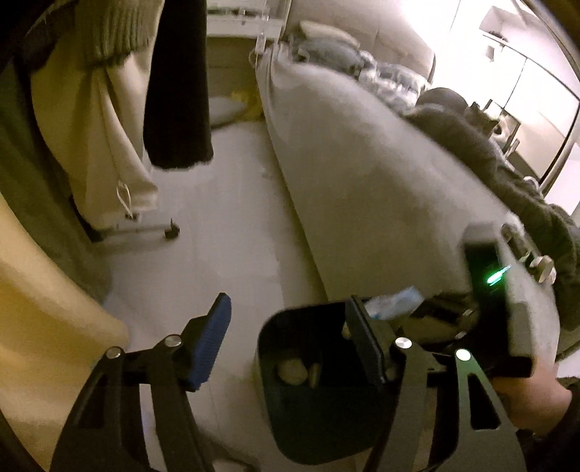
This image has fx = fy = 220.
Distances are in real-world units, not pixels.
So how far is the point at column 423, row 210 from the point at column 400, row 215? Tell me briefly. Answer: Roughly 1.5 inches in a straight line.
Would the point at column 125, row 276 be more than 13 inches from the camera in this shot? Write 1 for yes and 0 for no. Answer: 1
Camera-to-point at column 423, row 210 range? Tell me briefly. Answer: About 11.1 inches.
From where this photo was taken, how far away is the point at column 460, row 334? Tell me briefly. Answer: 4.7 inches or so.
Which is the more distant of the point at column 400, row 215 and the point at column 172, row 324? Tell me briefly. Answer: Farther: the point at column 172, row 324
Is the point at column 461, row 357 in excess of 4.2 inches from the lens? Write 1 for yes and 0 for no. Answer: 0
